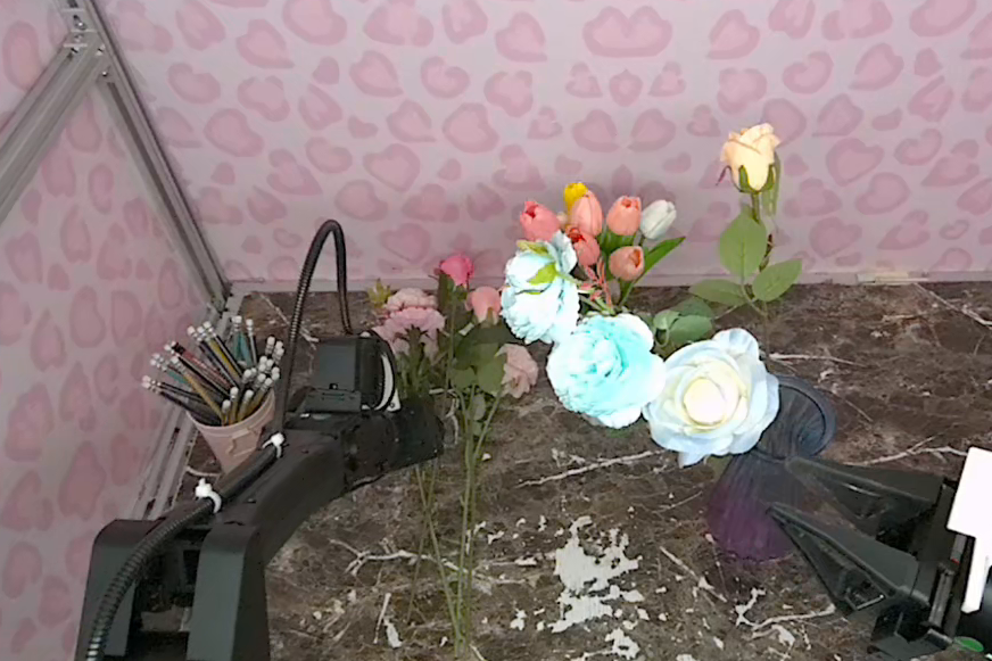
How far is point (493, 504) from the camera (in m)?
1.01
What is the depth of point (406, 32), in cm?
98.8
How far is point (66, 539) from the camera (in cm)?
93.9
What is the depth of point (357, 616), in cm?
92.3
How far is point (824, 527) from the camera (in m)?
0.45
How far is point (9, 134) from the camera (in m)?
0.82
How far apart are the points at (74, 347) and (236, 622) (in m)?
0.62
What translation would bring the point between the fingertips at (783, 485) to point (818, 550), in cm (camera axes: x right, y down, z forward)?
1.9, 3.6, -0.2
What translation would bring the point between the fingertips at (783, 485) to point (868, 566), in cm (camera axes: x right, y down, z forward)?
3.5, 3.6, -3.6
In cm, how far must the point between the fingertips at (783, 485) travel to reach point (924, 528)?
7.7
